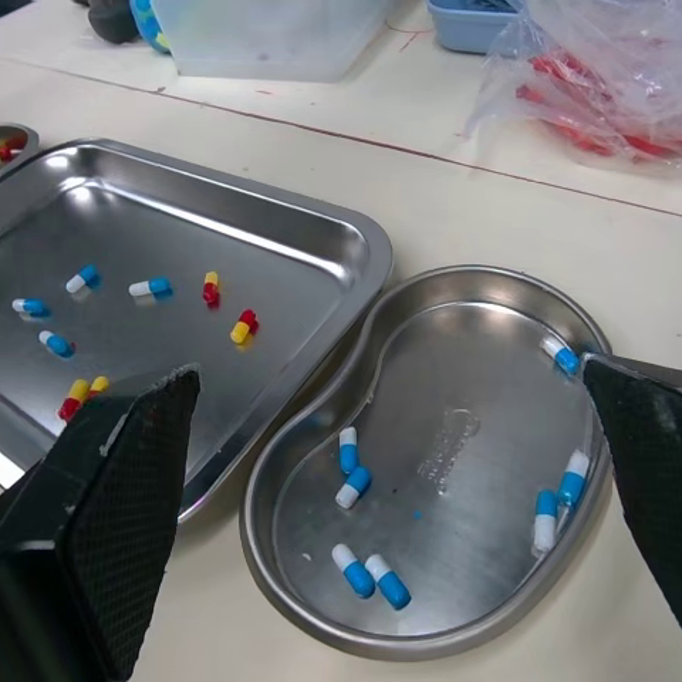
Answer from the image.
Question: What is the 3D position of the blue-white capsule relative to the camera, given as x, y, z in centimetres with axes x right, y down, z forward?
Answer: [8.9, 4.7, 20.7]

